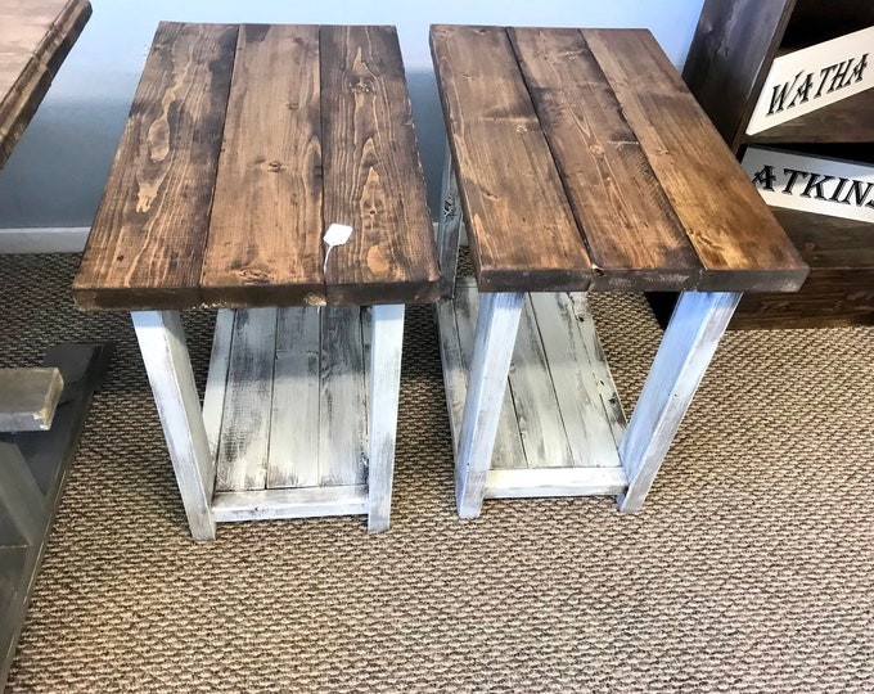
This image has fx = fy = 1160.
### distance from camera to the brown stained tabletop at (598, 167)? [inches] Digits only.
65.6

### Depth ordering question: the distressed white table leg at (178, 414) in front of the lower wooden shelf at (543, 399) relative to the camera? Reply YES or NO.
YES

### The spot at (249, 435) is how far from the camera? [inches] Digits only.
76.2

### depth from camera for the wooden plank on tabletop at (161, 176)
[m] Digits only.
1.591

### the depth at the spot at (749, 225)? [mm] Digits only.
1597

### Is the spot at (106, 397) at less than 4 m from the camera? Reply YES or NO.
YES

